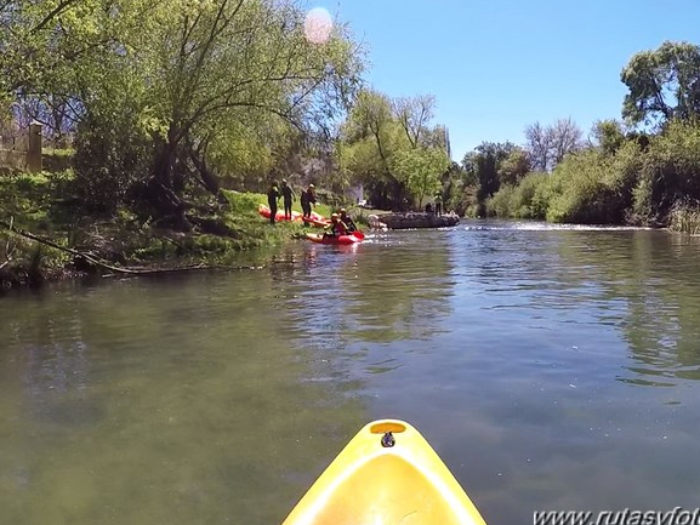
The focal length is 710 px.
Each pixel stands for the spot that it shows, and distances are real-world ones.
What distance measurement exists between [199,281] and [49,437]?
9728mm

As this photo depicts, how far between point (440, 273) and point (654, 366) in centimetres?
923

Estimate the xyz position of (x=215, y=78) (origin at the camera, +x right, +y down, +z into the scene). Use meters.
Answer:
(-4.22, -5.78, 21.97)

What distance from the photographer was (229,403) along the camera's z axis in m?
6.55

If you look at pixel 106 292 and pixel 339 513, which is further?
pixel 106 292

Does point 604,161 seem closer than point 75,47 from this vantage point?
No

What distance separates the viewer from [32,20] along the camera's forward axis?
14.0 m

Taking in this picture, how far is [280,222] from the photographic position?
30.8m

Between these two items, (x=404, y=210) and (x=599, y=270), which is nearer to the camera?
(x=599, y=270)

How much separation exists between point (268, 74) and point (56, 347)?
1532 centimetres

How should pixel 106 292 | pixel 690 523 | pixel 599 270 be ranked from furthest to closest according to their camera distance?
pixel 599 270 → pixel 106 292 → pixel 690 523

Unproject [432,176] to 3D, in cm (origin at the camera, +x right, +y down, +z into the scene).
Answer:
(619, -650, 5395)

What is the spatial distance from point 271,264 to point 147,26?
6746mm

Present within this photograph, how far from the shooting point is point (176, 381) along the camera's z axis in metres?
7.27

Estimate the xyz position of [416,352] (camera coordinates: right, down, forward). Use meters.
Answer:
(0.79, 1.06, 8.46)

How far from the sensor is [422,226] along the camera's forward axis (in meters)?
42.7

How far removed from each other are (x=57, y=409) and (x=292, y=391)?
2217 millimetres

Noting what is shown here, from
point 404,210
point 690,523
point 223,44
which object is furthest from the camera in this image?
point 404,210

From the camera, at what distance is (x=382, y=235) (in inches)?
1314

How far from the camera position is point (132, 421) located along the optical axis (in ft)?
19.9

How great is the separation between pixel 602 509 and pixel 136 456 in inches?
128

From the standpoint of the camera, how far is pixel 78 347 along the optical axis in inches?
354

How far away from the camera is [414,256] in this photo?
71.1 feet
